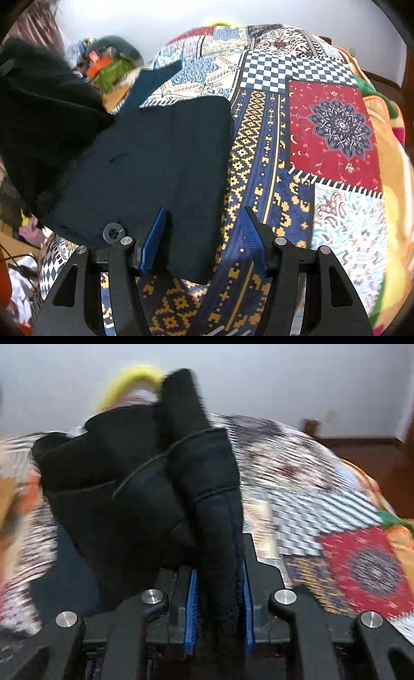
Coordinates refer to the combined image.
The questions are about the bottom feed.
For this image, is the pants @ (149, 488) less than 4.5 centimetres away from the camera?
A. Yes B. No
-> B.
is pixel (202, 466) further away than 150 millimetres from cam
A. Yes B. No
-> B.
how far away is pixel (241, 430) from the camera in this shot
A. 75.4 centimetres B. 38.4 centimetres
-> A.
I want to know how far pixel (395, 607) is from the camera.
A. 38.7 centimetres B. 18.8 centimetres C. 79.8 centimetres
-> A.
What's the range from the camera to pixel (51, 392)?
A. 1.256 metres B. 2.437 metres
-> A.
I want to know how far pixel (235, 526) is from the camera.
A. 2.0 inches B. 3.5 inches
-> B.
